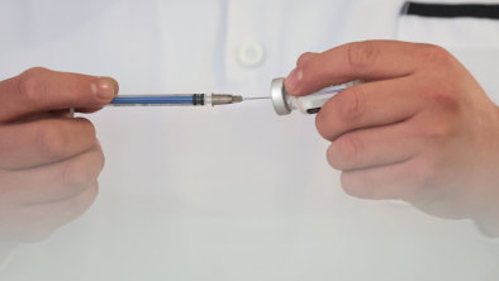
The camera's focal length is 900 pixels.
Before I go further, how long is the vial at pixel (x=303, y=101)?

4.8 cm

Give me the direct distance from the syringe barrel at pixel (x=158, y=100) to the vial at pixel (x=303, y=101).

8.0 cm

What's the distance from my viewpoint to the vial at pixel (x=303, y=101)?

48.6 cm

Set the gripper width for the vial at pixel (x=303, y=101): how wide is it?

2.3 cm

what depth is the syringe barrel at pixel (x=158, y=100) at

49.6 cm

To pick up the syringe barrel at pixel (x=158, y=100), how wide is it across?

0.6 cm

